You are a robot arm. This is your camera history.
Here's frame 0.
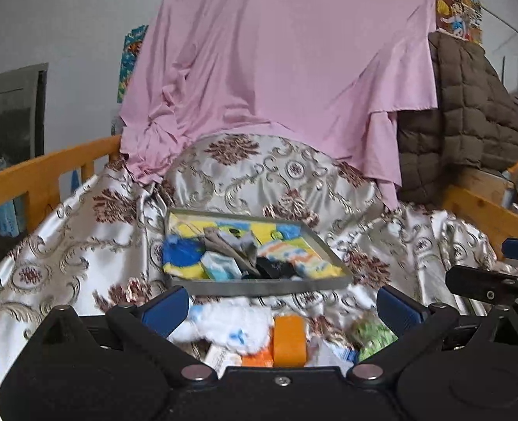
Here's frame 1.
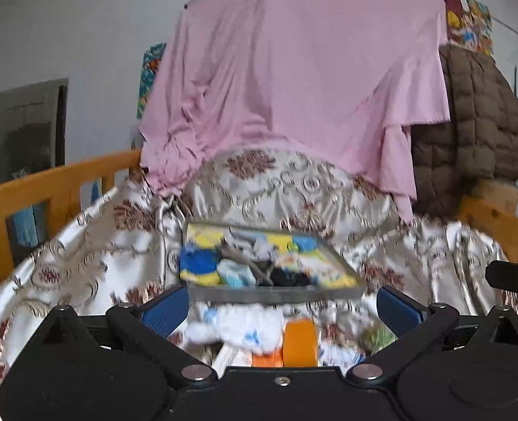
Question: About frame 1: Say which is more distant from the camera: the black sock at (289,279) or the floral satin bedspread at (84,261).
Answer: The black sock

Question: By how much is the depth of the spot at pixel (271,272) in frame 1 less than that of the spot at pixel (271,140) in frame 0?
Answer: 36 centimeters

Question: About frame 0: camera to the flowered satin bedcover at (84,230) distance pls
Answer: 43 centimeters

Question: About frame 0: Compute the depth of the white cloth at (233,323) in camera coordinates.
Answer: 32 centimeters

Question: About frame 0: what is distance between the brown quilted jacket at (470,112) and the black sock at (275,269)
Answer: 73 centimeters

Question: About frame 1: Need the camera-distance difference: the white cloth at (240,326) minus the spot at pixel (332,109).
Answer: -80 centimeters

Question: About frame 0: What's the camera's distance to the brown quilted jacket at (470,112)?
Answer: 66 centimeters

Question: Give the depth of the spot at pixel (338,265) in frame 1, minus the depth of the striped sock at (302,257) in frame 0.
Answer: 9 centimeters

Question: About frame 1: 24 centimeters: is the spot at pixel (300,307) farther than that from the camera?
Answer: Yes

